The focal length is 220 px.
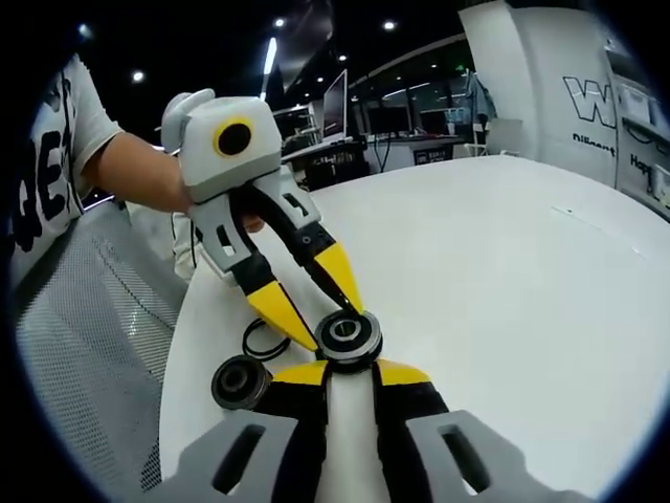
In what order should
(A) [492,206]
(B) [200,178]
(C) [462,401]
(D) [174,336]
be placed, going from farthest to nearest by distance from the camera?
1. (A) [492,206]
2. (D) [174,336]
3. (B) [200,178]
4. (C) [462,401]

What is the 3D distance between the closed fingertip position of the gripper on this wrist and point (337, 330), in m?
0.02

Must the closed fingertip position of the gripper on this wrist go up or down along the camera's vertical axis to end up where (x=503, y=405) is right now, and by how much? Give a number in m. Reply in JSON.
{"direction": "down", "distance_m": 0.017}

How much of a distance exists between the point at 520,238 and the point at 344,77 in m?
0.66

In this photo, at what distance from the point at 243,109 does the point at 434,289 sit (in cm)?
19.3

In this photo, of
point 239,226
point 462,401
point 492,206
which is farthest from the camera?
point 492,206

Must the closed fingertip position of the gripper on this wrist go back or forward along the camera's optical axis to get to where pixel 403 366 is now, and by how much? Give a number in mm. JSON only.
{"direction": "back", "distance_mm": 32}

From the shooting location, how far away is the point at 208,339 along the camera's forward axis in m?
0.17

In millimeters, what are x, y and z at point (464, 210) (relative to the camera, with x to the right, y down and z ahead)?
(181, -71, 292)

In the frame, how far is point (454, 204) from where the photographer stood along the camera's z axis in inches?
12.33

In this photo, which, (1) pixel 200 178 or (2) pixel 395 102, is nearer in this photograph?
(1) pixel 200 178

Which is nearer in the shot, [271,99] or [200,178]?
[200,178]

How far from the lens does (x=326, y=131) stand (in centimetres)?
79.3

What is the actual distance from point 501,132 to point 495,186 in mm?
1937

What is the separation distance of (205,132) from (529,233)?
13.19 inches

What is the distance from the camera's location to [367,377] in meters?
0.12

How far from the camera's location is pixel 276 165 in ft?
0.52

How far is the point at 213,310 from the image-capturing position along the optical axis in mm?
203

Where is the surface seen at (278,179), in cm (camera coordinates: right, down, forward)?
(-5.0, -6.1, 16.1)

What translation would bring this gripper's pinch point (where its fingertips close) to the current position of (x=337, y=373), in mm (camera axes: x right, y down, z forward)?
(-7, 10, -2)

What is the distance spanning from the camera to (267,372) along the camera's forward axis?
0.389 ft

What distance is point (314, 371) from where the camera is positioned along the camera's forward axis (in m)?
0.09

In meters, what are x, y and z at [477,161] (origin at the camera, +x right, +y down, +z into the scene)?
(0.465, -0.330, 0.613)

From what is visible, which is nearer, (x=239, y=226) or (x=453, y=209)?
(x=239, y=226)

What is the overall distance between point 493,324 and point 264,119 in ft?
0.69

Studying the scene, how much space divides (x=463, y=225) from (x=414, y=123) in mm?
3599

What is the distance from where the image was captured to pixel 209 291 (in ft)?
0.78
